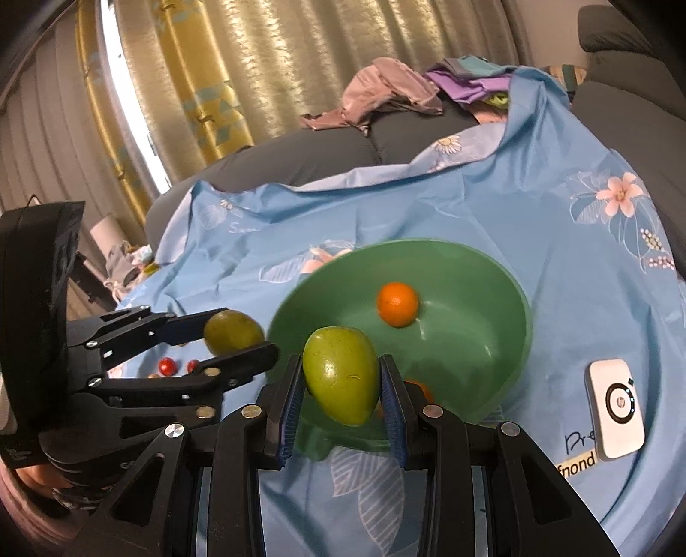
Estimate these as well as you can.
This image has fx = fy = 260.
The gripper's maximum opening is 1.9 centimeters. Is the green mango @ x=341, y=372 narrow enough to go between the fingers? Answer yes or no. no
Is the green bowl @ x=467, y=343 closer to the camera or farther from it than the green mango? farther
Is the green mango positioned on the right or on the left of the green bowl @ x=467, y=343, as seen in the image? left
Look at the blue floral cloth @ x=551, y=204. Is the green mango farther from the camera than that, or closer? closer
